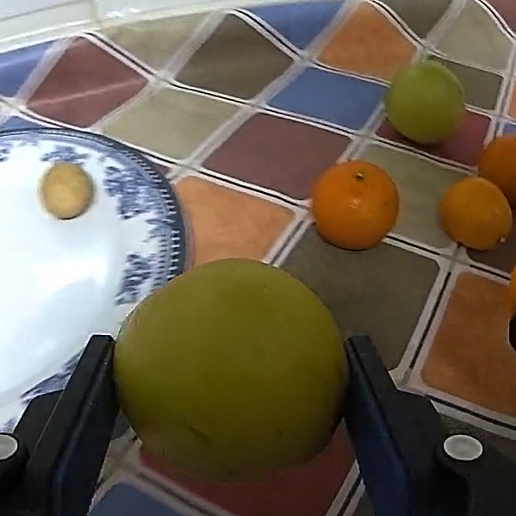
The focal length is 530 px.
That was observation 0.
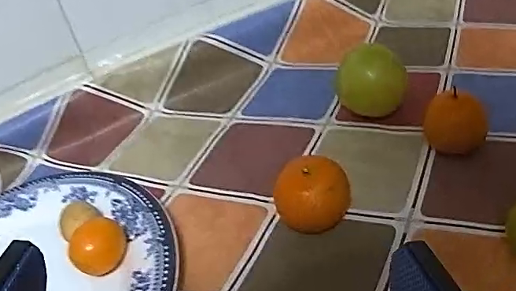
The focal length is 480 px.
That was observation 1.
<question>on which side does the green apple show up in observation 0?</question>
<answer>right</answer>
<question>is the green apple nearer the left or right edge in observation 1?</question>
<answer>right</answer>
